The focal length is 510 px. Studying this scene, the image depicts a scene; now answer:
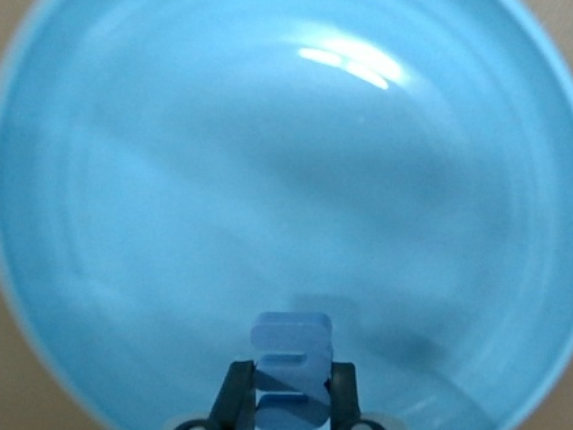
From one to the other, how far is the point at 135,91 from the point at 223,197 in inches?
1.81

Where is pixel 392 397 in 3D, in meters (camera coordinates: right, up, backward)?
(0.040, -0.068, -0.189)

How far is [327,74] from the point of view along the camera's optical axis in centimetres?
16.2

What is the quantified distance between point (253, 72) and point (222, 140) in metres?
0.026

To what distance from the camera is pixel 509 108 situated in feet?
0.485

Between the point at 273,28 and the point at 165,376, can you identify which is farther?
the point at 165,376

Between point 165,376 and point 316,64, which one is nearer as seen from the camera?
point 316,64

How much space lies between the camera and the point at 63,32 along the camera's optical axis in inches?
6.26

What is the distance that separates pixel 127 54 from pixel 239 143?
0.045 m

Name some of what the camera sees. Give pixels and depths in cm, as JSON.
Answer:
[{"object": "blue plate", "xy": [293, 142], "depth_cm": 17.1}]

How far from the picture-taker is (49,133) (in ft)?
0.574

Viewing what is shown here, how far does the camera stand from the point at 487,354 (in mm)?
173

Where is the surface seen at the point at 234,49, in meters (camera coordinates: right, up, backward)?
(-0.017, 0.054, -0.164)

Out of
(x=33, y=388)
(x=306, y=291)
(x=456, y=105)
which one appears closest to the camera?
(x=456, y=105)

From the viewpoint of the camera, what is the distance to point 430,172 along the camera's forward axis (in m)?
0.165

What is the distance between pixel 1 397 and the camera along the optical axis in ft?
0.774

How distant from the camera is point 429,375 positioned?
0.184 m

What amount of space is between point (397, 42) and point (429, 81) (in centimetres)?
1.6
